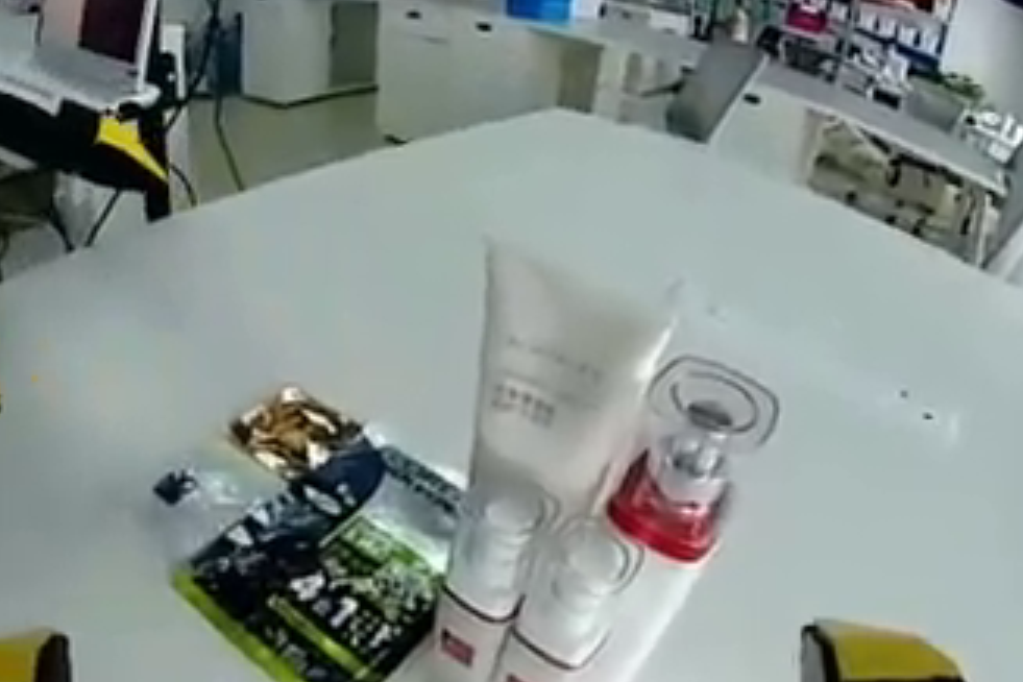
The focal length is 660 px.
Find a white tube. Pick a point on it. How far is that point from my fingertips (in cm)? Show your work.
Where the fingertips would meet: at (492, 613), depth ≈ 12.8 cm
White tube: at (574, 358), depth ≈ 19.3 cm
Forward = object depth − fingertip depth = 19.3 − 12.8 = 6.5 cm
Right of the fingertips ≈ 2.9 cm
Down from the fingertips ≈ -5.1 cm
Distance = √(forward² + right² + down²) = √(6.5² + 2.9² + (-5.1)²) = 8.8 cm
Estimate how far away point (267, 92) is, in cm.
350.3
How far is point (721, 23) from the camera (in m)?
4.527
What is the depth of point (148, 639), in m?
0.261
